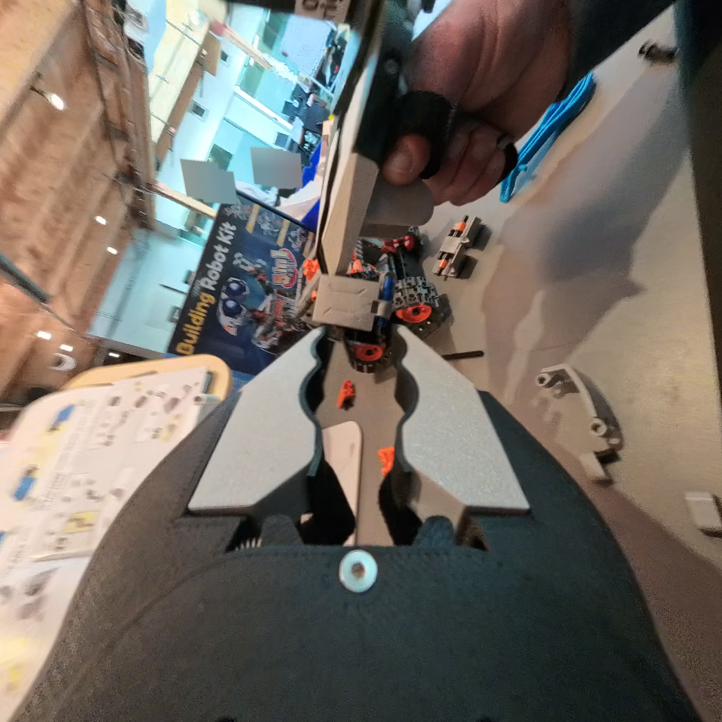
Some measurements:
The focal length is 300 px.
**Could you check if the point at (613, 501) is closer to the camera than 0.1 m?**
no

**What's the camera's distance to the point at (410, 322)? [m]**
0.34 m

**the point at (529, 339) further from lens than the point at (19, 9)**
no

